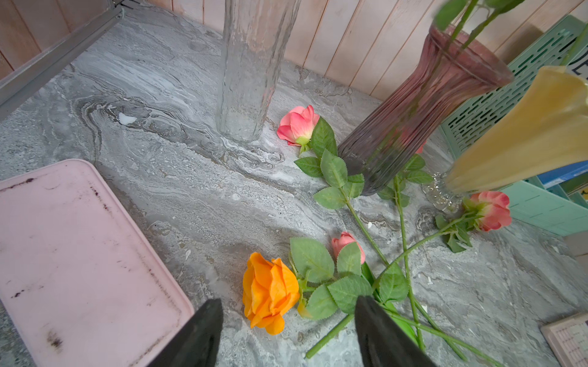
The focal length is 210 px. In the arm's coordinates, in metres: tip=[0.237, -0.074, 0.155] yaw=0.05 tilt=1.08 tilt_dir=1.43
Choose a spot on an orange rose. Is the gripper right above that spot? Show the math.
Orange rose: pixel (270, 283)
Going straight down, the gripper lands at: (245, 318)
Error right in the image: about 0.014 m
Error up in the image: about 0.024 m
Image right, in the arm's axes = (cos(yaw), sin(yaw)) = (cos(0.05), sin(0.05)) = (0.999, 0.050)
Image up, in the arm's axes = (-sin(yaw), cos(yaw)) = (-0.050, 0.999)
Move = error right * image right + error up * image up = 0.014 * (0.999, 0.050) + 0.024 * (-0.050, 0.999) = (0.013, 0.025) m
Target = tip + move = (0.237, -0.074) + (0.013, 0.025) = (0.250, -0.049) m
Distance to move = sqrt(0.013^2 + 0.025^2) = 0.028 m
Lined up (within 0.02 m)? 0.028 >= 0.02, so no
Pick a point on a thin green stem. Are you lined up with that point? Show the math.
Thin green stem: pixel (340, 326)
Going straight down, the gripper lands at: (245, 318)
Error right in the image: about 0.107 m
Error up in the image: about -0.006 m
Image right, in the arm's axes = (cos(yaw), sin(yaw)) = (cos(0.05), sin(0.05)) = (0.999, 0.050)
Image up, in the arm's axes = (-sin(yaw), cos(yaw)) = (-0.050, 0.999)
Move = error right * image right + error up * image up = 0.107 * (0.999, 0.050) + (-0.006) * (-0.050, 0.999) = (0.107, -0.001) m
Target = tip + move = (0.237, -0.074) + (0.107, -0.001) = (0.344, -0.075) m
Distance to move = sqrt(0.107^2 + (-0.001)^2) = 0.107 m
Lined up (within 0.02 m)? 0.107 >= 0.02, so no
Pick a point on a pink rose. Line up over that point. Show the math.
Pink rose: pixel (299, 121)
Going straight down, the gripper lands at: (245, 318)
Error right in the image: about 0.052 m
Error up in the image: about 0.251 m
Image right, in the arm's axes = (cos(yaw), sin(yaw)) = (cos(0.05), sin(0.05)) = (0.999, 0.050)
Image up, in the arm's axes = (-sin(yaw), cos(yaw)) = (-0.050, 0.999)
Move = error right * image right + error up * image up = 0.052 * (0.999, 0.050) + 0.251 * (-0.050, 0.999) = (0.039, 0.253) m
Target = tip + move = (0.237, -0.074) + (0.039, 0.253) = (0.276, 0.179) m
Distance to move = sqrt(0.039^2 + 0.253^2) = 0.256 m
Lined up already (within 0.02 m)? 0.256 >= 0.02, so no
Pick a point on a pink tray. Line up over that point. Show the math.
Pink tray: pixel (96, 303)
Going straight down, the gripper lands at: (245, 318)
Error right in the image: about -0.118 m
Error up in the image: about 0.008 m
Image right, in the arm's axes = (cos(yaw), sin(yaw)) = (cos(0.05), sin(0.05)) = (0.999, 0.050)
Image up, in the arm's axes = (-sin(yaw), cos(yaw)) = (-0.050, 0.999)
Move = error right * image right + error up * image up = -0.118 * (0.999, 0.050) + 0.008 * (-0.050, 0.999) = (-0.118, 0.002) m
Target = tip + move = (0.237, -0.074) + (-0.118, 0.002) = (0.119, -0.072) m
Distance to move = sqrt((-0.118)^2 + 0.002^2) = 0.118 m
Lined up already (within 0.02 m)? 0.118 >= 0.02, so no
